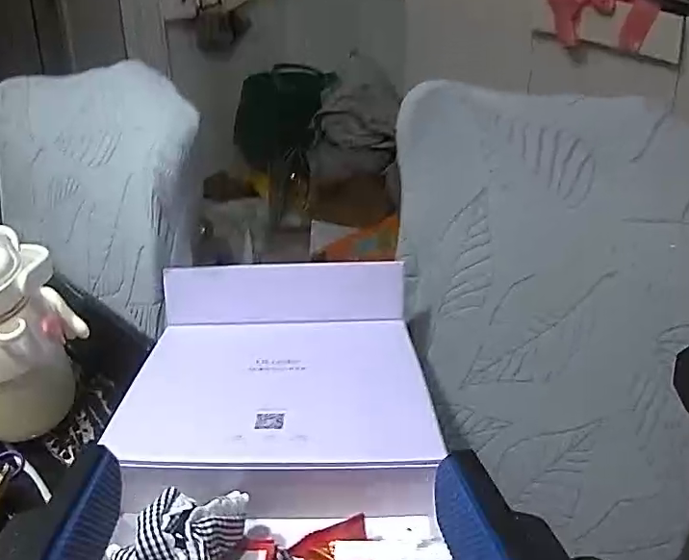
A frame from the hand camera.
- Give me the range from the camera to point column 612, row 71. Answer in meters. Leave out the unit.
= 1.283
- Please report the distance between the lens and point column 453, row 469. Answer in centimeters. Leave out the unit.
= 10.9
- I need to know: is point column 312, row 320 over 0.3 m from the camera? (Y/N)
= Y
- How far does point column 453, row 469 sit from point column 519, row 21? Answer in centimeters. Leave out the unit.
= 151.1
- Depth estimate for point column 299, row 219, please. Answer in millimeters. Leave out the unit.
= 2013
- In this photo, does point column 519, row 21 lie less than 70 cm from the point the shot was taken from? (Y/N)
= N
